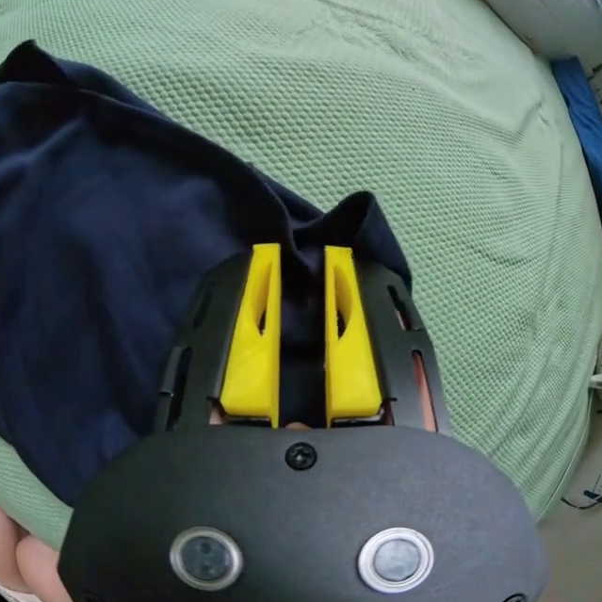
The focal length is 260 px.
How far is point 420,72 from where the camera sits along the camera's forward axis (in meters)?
0.260

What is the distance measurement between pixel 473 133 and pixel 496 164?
61mm

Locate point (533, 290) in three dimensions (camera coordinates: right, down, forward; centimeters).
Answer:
(34.6, 0.0, 29.9)

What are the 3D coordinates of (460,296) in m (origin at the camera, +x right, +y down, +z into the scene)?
(0.169, 0.000, 0.249)

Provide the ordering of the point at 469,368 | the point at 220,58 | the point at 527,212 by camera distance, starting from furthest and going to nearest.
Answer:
the point at 527,212, the point at 469,368, the point at 220,58

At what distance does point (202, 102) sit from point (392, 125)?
7.97 inches

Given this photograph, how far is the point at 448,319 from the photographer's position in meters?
0.244

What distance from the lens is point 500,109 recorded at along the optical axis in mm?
317

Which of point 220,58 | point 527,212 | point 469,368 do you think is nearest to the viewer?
point 220,58

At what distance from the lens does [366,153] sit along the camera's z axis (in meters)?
0.228

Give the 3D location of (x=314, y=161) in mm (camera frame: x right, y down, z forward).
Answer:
(11, -125, 214)

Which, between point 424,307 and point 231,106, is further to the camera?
point 424,307

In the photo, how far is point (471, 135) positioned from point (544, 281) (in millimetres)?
267

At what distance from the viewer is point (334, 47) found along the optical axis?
0.219 m

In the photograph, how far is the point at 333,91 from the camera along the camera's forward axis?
0.214 m

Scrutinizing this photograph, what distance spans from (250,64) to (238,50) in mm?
28

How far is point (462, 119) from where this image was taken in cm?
26.9

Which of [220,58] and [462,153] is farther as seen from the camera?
[462,153]

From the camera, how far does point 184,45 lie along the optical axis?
168 millimetres

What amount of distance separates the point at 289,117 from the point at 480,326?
0.303m

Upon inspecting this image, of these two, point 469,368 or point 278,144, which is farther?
point 469,368

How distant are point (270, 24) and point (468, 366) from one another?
0.464m

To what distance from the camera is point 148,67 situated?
15.8 cm
